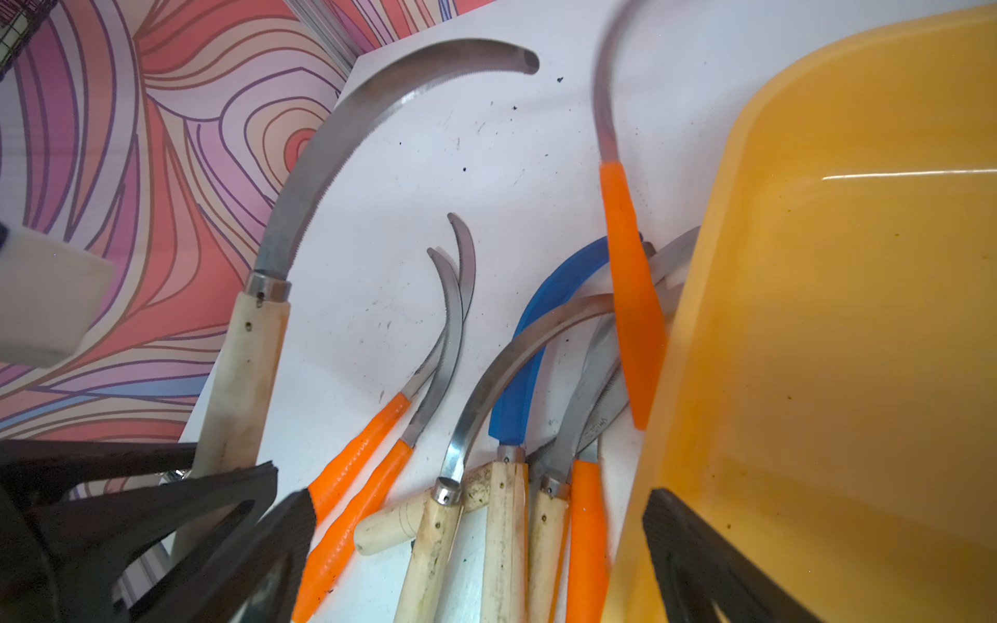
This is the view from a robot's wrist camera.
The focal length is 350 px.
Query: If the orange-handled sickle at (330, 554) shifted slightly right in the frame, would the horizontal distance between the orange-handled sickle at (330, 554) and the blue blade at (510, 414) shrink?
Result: Yes.
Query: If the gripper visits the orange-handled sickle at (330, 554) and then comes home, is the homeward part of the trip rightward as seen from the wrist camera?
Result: Yes.
